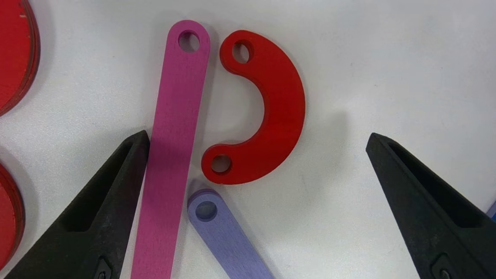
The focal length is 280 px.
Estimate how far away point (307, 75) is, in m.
0.139
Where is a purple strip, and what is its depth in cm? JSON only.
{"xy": [235, 255], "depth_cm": 14.0}
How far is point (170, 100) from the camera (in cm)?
12.2
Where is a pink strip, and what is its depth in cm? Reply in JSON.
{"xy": [171, 161], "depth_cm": 12.5}
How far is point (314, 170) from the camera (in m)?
0.149
